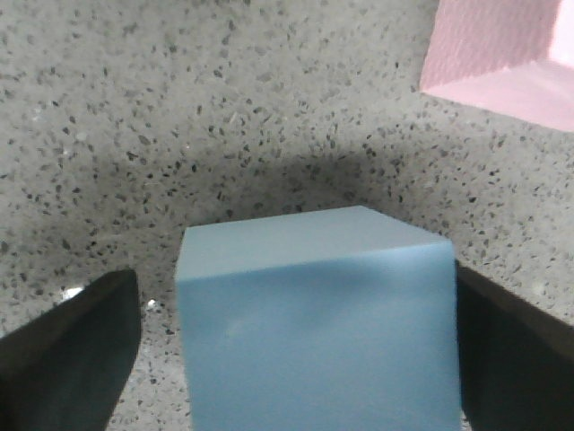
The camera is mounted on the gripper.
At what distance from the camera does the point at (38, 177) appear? Roughly 5.4 inches.
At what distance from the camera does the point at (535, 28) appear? Roughly 4.0 inches.
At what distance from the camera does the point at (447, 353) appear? Roughly 3.9 inches.
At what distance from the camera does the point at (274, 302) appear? Roughly 3.6 inches.
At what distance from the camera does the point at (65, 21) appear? Roughly 5.3 inches.
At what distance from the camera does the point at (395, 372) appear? Roughly 3.9 inches.
